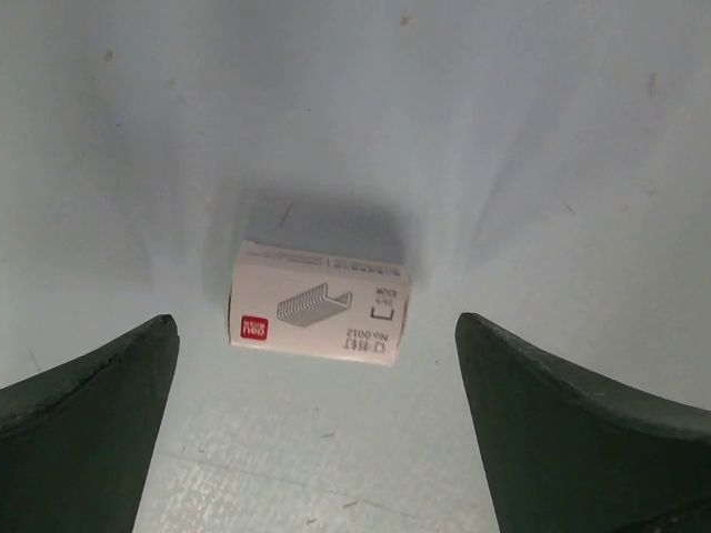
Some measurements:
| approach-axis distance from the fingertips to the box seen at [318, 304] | 0.6 centimetres |
